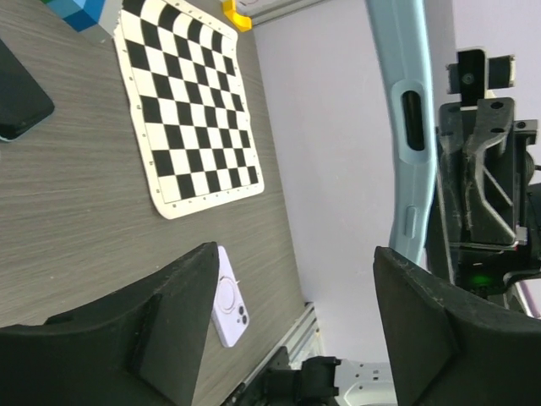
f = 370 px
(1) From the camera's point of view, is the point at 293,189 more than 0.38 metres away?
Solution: yes
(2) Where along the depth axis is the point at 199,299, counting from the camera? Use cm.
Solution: Roughly 12.3 centimetres from the viewpoint.
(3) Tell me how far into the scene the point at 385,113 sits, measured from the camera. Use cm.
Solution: 80.7 centimetres or so.
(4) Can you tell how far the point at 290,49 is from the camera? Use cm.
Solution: 88.0 centimetres, roughly.
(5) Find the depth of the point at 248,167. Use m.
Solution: 0.747 metres or so.
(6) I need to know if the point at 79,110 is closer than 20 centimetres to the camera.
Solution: no
